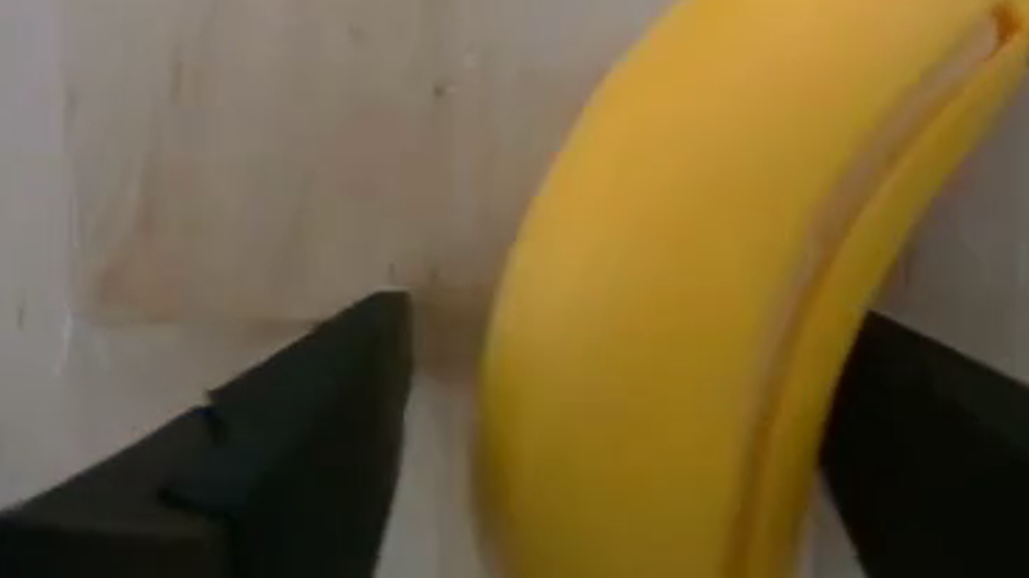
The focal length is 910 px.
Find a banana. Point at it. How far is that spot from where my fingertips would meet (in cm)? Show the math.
Where the fingertips would meet: at (608, 330), depth ≈ 11.0 cm
Banana: at (741, 276), depth ≈ 7.8 cm
Ahead = object depth - fingertip depth = 7.8 - 11.0 = -3.2 cm
Right of the fingertips ≈ 0.9 cm
Down from the fingertips ≈ -1.0 cm
Distance = √(ahead² + right² + down²) = √((-3.2)² + 0.9² + (-1.0)²) = 3.5 cm
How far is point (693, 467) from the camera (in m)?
0.079
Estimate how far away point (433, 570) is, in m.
0.107
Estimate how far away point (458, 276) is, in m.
0.105
